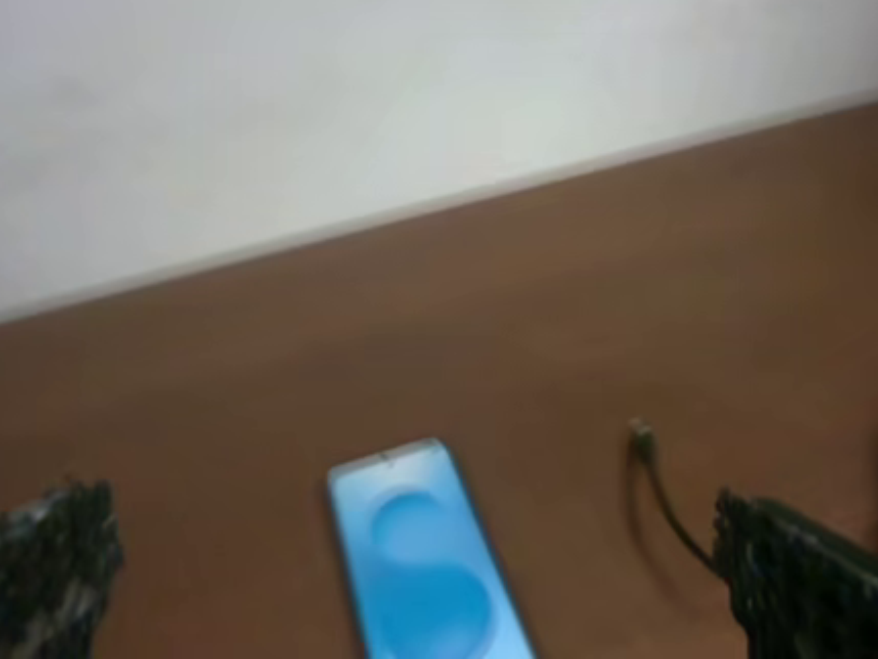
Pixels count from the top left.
the phone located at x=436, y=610 sideways distance from gripper: Right: 0.3cm.
forward reach from the gripper tips to the phone: 15.5cm.
